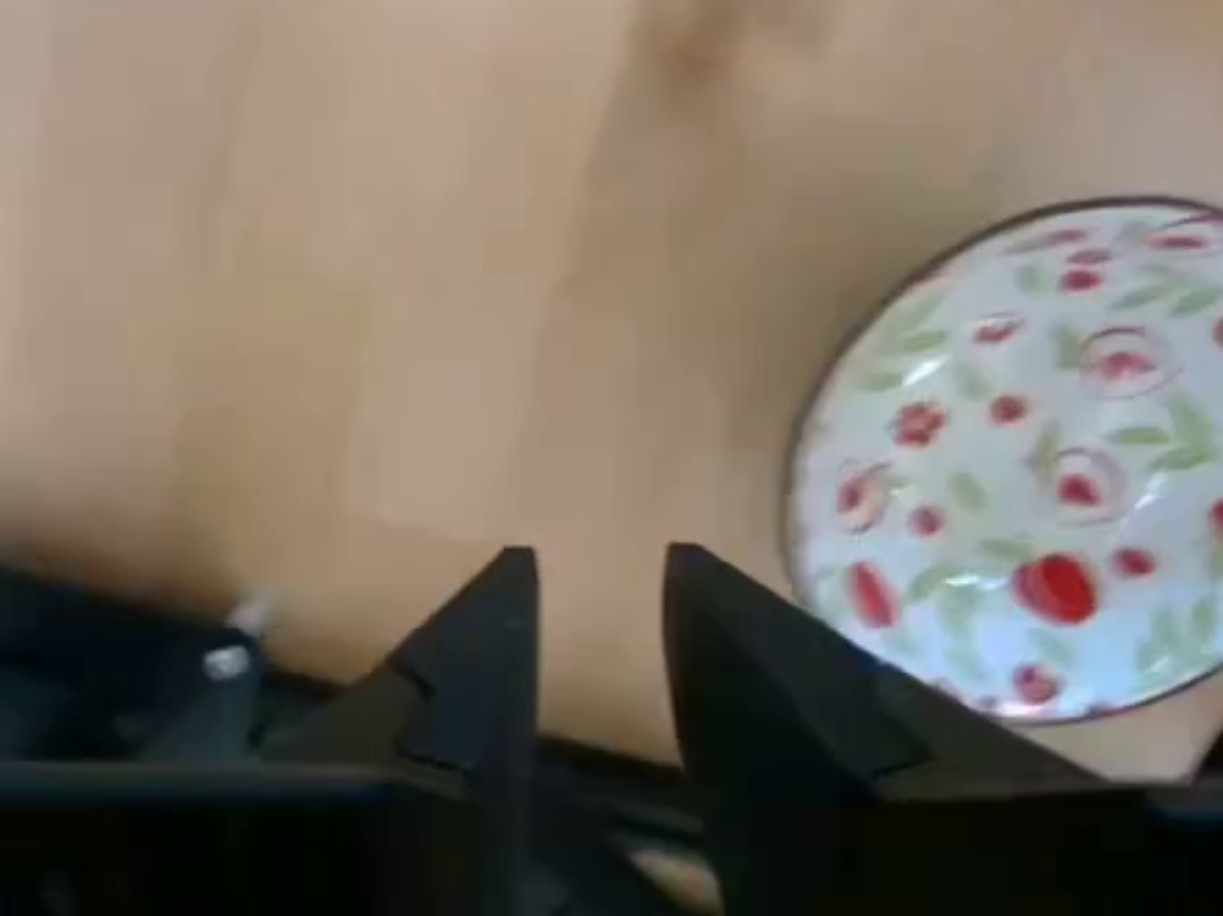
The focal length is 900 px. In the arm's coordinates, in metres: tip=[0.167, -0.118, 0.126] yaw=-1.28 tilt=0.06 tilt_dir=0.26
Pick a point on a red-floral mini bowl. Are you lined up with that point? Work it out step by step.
Red-floral mini bowl: pixel (1080, 446)
Going straight down, the gripper lands at: (528, 352)
Error right in the image ≈ 0.145 m
Error up in the image ≈ -0.022 m
Image right, in the arm's axes = (cos(yaw), sin(yaw)) = (cos(-1.28), sin(-1.28)) = (0.287, -0.958)
Image up, in the arm's axes = (-sin(yaw), cos(yaw)) = (0.958, 0.287)
Move = error right * image right + error up * image up = 0.145 * (0.287, -0.958) + (-0.022) * (0.958, 0.287) = (0.021, -0.145) m
Goal = tip + move = (0.167, -0.118) + (0.021, -0.145) = (0.188, -0.263) m
Length of the move = sqrt(0.021^2 + (-0.145)^2) = 0.147 m
Lined up (within 0.02 m)? 0.147 >= 0.02, so no
